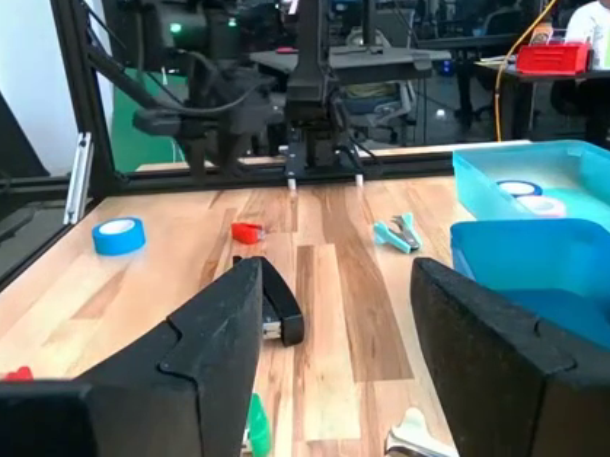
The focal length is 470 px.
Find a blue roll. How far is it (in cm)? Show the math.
Location: (120, 232)
Edges: (93, 241), (143, 231)
Apparent size = sqrt((143 - 93)^2 + (241 - 231)^2) = 51 px
True size: about 5.9 cm
Depth = focal length * true size / apparent size = 470 * 5.9 / 51 = 54.4 cm
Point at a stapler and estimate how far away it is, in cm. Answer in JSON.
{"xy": [284, 326], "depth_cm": 37.7}
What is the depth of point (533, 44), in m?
2.282
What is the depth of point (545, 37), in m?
2.343
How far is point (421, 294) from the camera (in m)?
0.098
